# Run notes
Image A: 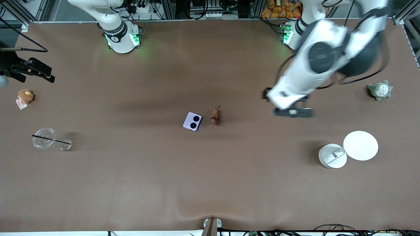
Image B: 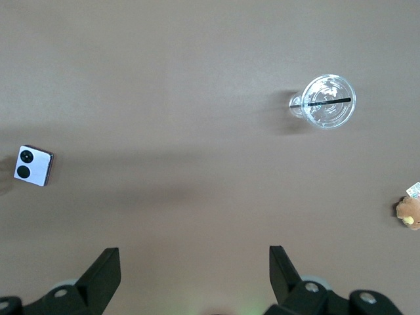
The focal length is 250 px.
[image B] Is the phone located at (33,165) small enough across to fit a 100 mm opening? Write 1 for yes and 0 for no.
1

